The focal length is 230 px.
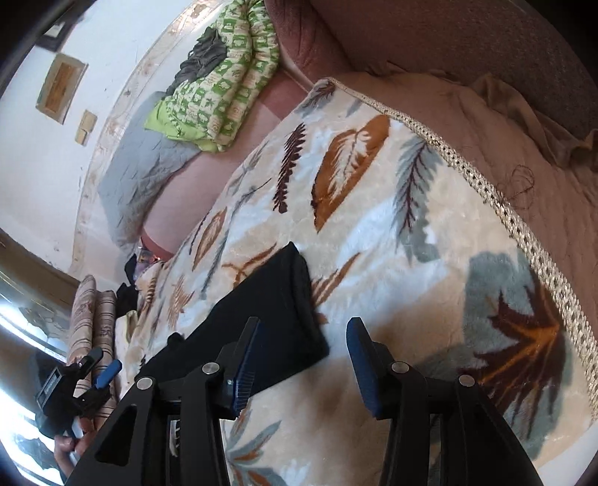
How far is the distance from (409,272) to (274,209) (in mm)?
229

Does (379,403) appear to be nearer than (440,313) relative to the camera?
Yes

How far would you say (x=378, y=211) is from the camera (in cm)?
19.1

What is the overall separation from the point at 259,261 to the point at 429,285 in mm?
199

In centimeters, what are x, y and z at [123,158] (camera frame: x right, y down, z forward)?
(-65.6, -39.2, 59.5)

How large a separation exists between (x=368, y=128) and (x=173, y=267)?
0.64 m

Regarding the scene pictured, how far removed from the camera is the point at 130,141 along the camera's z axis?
570mm

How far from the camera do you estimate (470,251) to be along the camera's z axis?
0.12 metres

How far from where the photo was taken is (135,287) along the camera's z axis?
2.875 feet

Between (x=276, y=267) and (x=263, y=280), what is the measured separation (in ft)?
0.06

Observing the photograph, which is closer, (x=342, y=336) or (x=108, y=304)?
(x=342, y=336)

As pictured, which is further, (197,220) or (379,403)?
(197,220)

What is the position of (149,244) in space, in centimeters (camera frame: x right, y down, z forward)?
(-59.9, -8.1, 77.0)

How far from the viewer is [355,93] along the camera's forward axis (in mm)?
322

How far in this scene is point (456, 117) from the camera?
156mm

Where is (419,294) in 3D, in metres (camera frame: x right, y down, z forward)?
(0.075, 0.019, 0.133)

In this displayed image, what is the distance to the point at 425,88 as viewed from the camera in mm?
204

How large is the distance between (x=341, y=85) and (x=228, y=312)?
0.49 meters

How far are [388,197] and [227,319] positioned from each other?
0.20 meters

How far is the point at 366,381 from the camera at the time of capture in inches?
3.03

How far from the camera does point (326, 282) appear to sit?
0.655 ft

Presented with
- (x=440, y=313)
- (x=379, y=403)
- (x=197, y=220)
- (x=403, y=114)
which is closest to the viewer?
(x=379, y=403)

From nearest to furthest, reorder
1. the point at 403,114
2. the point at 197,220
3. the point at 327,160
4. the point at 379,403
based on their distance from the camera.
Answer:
the point at 379,403, the point at 403,114, the point at 327,160, the point at 197,220
